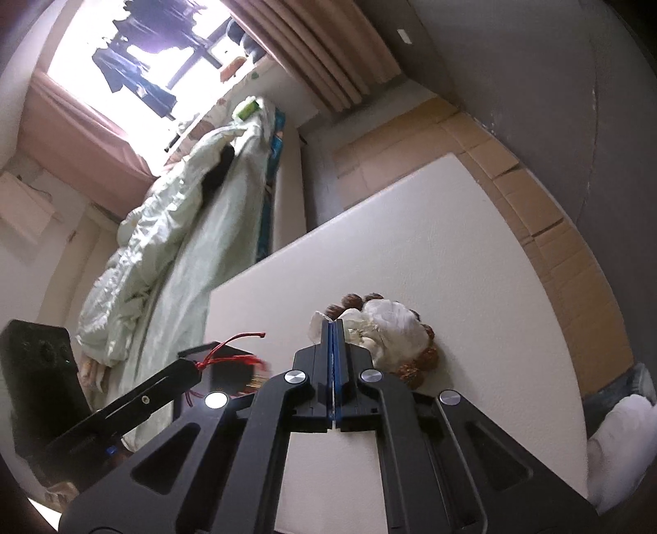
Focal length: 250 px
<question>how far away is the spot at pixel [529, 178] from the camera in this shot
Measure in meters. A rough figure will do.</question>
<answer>0.58</answer>
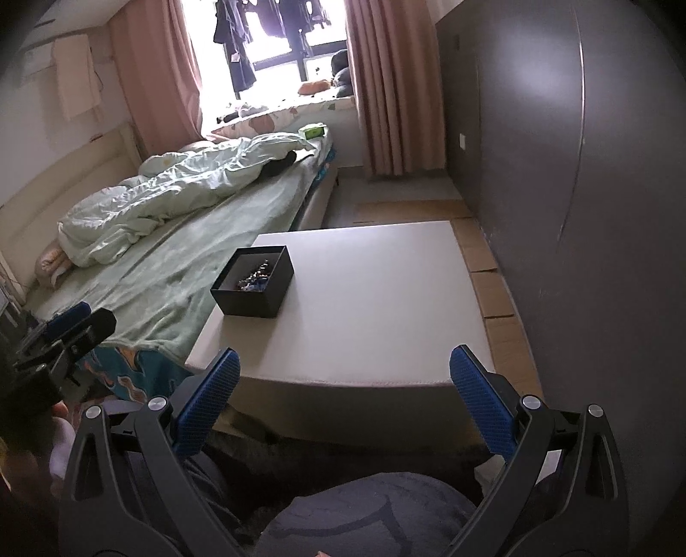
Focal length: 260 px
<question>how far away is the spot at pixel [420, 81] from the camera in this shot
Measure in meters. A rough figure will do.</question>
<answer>1.33</answer>
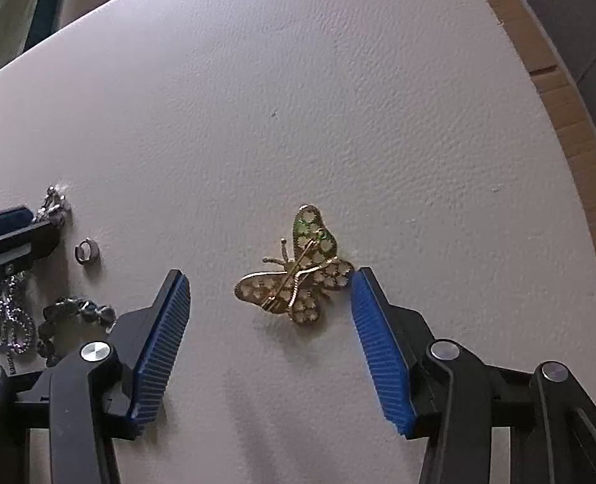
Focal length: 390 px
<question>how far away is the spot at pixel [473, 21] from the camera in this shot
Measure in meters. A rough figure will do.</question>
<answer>0.13</answer>
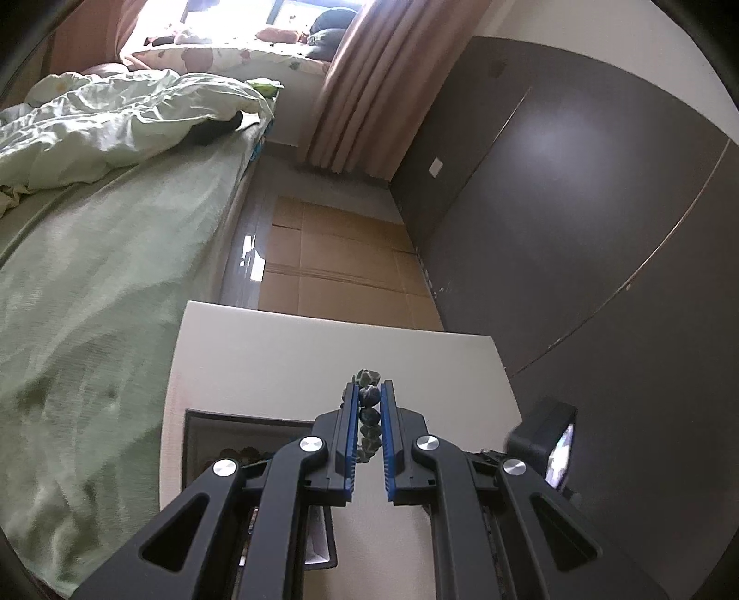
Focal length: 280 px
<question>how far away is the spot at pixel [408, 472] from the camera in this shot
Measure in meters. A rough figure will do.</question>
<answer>0.07</answer>
